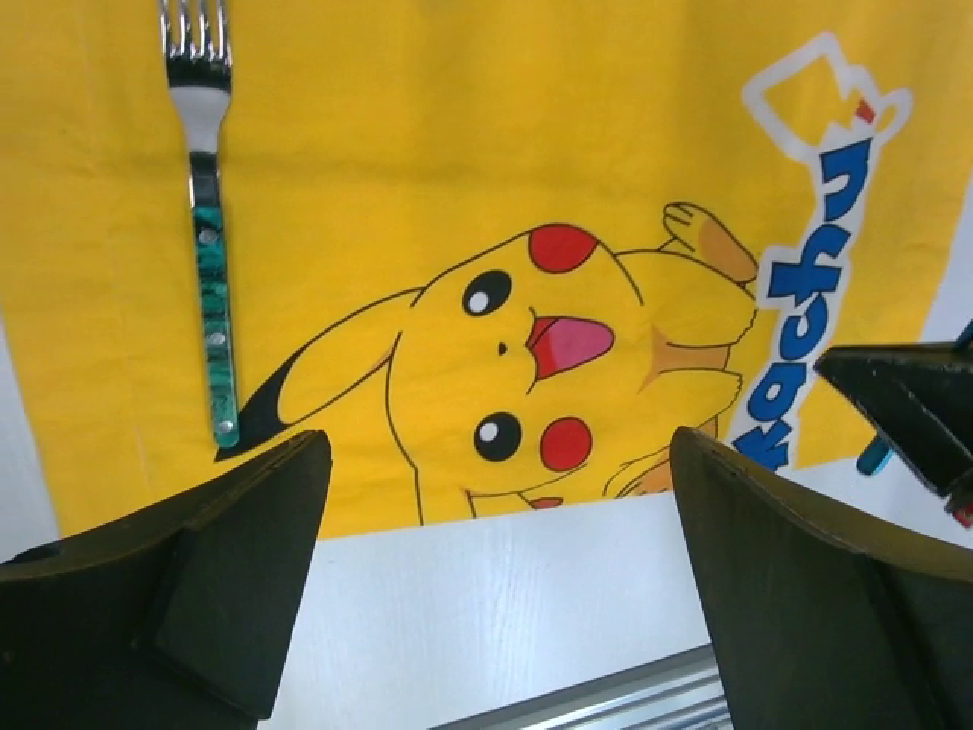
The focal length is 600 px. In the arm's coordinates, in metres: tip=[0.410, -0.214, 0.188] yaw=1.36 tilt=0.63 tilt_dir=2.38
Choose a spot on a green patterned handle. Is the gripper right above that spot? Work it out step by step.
Green patterned handle: at (207, 219)
Where the gripper would land: (383, 301)
Offset right in the image ≈ -0.075 m
Offset up in the image ≈ 0.043 m
Image right, in the arm's axes = (cos(yaw), sin(yaw)) = (cos(1.36), sin(1.36)) = (0.209, 0.978)
Image up, in the arm's axes = (-sin(yaw), cos(yaw)) = (-0.978, 0.209)
Move = offset right * image right + offset up * image up = -0.075 * (0.209, 0.978) + 0.043 * (-0.978, 0.209) = (-0.058, -0.064) m
Target = tip + move = (0.410, -0.214) + (-0.058, -0.064) = (0.352, -0.278) m
Length of the move = sqrt((-0.058)^2 + (-0.064)^2) = 0.086 m
Lined up (within 0.02 m)? 0.086 >= 0.02, so no
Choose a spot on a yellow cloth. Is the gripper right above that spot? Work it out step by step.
Yellow cloth: at (403, 136)
Where the gripper would land: (383, 301)
Offset right in the image ≈ 0.012 m
Offset up in the image ≈ 0.077 m
Image right, in the arm's axes = (cos(yaw), sin(yaw)) = (cos(1.36), sin(1.36)) = (0.209, 0.978)
Image up, in the arm's axes = (-sin(yaw), cos(yaw)) = (-0.978, 0.209)
Move = offset right * image right + offset up * image up = 0.012 * (0.209, 0.978) + 0.077 * (-0.978, 0.209) = (-0.073, 0.028) m
Target = tip + move = (0.410, -0.214) + (-0.073, 0.028) = (0.337, -0.186) m
Length of the move = sqrt((-0.073)^2 + 0.028^2) = 0.078 m
Lined up (within 0.02 m)? 0.078 >= 0.02, so no
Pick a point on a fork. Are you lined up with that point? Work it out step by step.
Fork: at (198, 69)
Where the gripper would land: (383, 301)
Offset right in the image ≈ -0.069 m
Offset up in the image ≈ 0.102 m
Image right, in the arm's axes = (cos(yaw), sin(yaw)) = (cos(1.36), sin(1.36)) = (0.209, 0.978)
Image up, in the arm's axes = (-sin(yaw), cos(yaw)) = (-0.978, 0.209)
Move = offset right * image right + offset up * image up = -0.069 * (0.209, 0.978) + 0.102 * (-0.978, 0.209) = (-0.114, -0.046) m
Target = tip + move = (0.410, -0.214) + (-0.114, -0.046) = (0.296, -0.260) m
Length of the move = sqrt((-0.114)^2 + (-0.046)^2) = 0.123 m
Lined up (within 0.02 m)? 0.123 >= 0.02, so no
